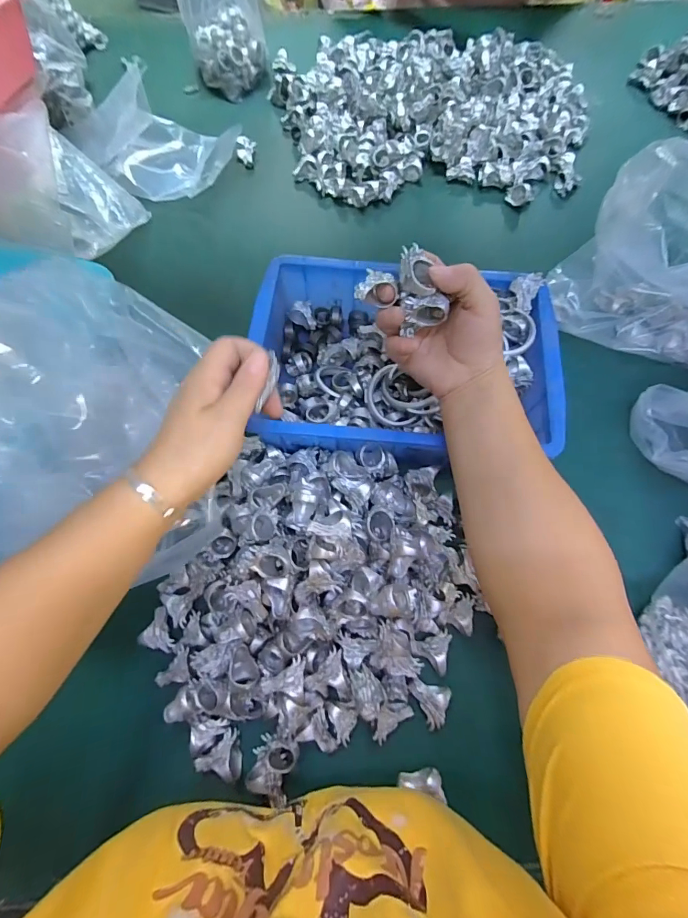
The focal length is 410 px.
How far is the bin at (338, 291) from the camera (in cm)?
44.0
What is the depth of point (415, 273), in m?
0.292
